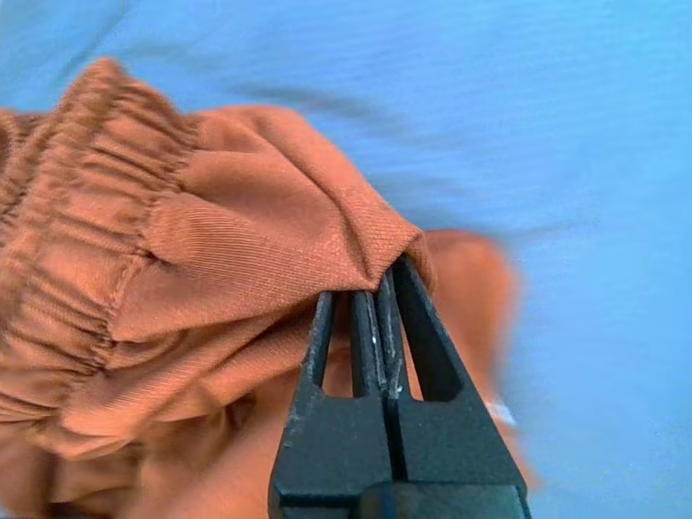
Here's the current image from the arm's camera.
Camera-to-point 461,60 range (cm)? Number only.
29.4
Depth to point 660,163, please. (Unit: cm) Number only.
28.7
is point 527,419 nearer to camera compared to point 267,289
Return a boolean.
False
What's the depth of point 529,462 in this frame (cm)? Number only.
25.7
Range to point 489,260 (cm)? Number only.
23.3
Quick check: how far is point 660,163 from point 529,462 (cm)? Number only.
19.5
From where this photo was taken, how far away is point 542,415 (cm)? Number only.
26.2
